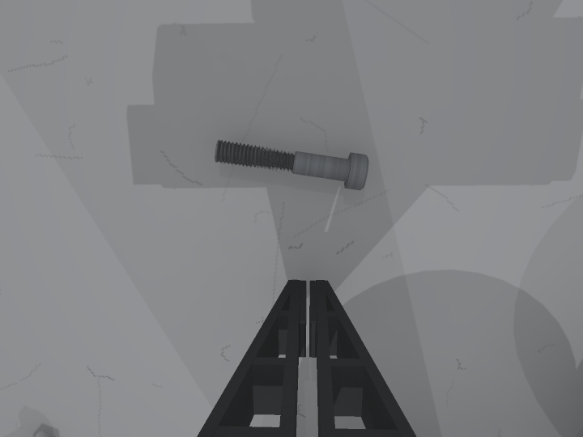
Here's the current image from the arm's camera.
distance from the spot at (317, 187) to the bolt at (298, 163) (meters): 0.012
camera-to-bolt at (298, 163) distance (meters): 0.119
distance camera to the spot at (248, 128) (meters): 0.125
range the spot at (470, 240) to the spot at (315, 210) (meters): 0.044
